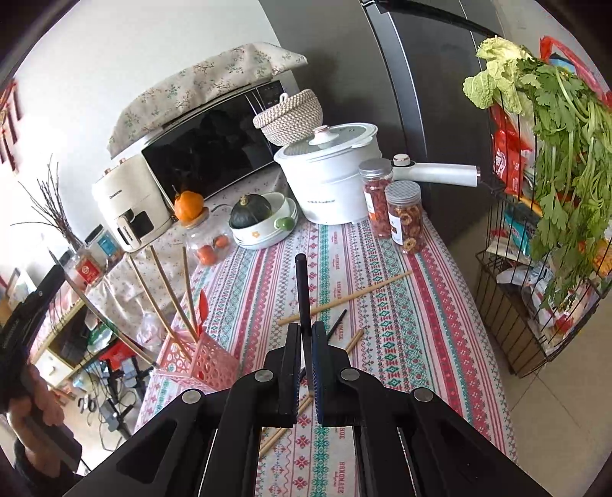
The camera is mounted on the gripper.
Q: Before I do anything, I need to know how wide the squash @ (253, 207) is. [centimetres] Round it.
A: 10 cm
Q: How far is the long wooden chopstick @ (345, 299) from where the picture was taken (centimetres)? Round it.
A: 37 cm
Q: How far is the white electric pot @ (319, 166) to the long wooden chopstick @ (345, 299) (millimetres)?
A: 244 mm
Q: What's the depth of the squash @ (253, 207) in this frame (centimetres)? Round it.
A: 52 cm
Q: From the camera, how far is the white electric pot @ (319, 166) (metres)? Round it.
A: 0.41 m
